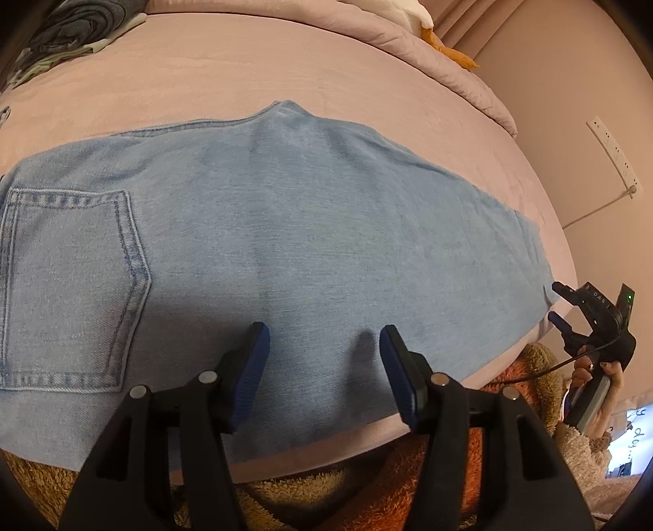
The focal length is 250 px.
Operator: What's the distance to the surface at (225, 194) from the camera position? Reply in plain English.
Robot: About 0.131 m from the camera.
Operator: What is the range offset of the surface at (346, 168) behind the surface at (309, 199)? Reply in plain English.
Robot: Just about 0.024 m.
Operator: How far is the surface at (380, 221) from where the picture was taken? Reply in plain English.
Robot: Roughly 0.171 m.
